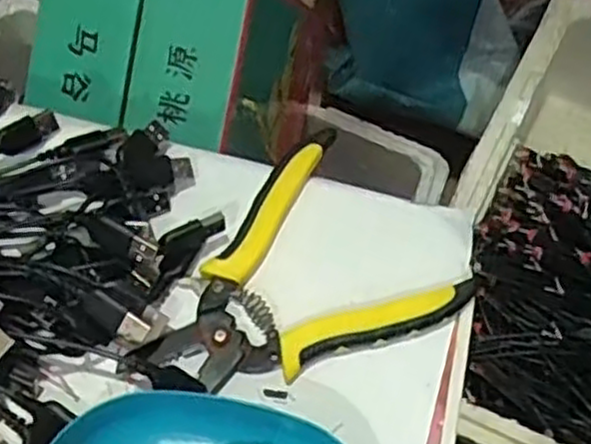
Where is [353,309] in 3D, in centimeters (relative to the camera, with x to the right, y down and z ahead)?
(2.8, 4.2, 37.7)

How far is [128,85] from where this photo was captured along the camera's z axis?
577 millimetres

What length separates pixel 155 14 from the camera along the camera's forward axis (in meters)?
0.563

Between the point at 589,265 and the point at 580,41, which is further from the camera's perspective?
the point at 580,41

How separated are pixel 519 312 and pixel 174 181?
0.320 meters

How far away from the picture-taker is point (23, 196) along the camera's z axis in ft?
1.297

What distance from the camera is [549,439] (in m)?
0.581

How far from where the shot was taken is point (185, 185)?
16.10 inches

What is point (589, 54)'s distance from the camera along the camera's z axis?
0.770 m

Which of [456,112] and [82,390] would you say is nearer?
[82,390]

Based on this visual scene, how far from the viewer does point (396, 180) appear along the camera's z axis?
0.787 m

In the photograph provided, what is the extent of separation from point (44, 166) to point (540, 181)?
1.467ft

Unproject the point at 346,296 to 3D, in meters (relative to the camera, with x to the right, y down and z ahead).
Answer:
(0.026, 0.037, 0.387)

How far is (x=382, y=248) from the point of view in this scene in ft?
1.310

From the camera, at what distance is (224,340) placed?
363mm

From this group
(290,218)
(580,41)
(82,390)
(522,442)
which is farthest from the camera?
(580,41)

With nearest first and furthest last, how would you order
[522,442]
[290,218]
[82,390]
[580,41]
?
[82,390] < [290,218] < [522,442] < [580,41]

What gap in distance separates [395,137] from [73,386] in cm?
49.1

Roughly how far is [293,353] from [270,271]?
43 mm

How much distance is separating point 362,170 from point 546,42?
0.696 ft

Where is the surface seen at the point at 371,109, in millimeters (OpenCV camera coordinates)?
(86, -127, 880)

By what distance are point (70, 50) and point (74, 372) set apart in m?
0.302

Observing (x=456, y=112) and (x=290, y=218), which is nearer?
(x=290, y=218)
